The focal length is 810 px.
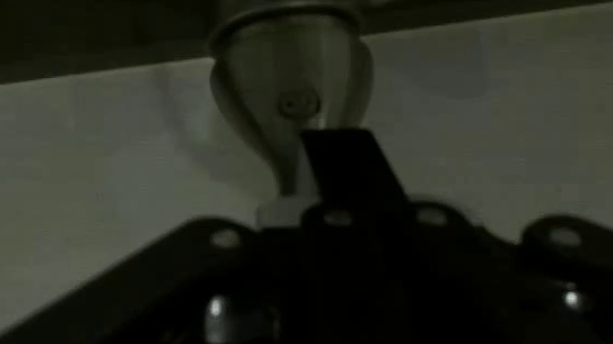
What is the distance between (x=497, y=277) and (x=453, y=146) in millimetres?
252

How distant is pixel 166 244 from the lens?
119 mm

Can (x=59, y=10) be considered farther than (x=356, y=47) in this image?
Yes

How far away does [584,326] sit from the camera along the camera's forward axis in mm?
101

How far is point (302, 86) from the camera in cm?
22.6

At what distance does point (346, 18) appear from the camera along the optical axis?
0.239 meters

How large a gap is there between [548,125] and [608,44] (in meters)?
0.044

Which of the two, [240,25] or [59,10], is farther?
[59,10]

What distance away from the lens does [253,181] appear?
353mm

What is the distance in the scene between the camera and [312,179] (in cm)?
15.2

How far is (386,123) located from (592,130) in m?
0.086

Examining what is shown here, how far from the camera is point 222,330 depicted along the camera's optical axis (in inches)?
4.82

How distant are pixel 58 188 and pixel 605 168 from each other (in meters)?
0.234

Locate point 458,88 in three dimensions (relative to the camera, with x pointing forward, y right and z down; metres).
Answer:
(0.359, 0.065, -0.037)

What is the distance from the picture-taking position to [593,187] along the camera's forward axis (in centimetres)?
36.0

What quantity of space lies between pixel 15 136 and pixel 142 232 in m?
0.072

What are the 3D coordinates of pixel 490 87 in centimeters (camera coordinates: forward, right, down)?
(36.0, 7.8, -3.7)

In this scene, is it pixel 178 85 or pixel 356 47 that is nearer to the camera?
pixel 356 47

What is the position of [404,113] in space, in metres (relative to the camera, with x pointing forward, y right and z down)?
(0.357, 0.041, -0.026)

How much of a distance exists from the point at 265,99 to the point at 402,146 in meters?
0.140

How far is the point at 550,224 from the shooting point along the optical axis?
0.430 ft
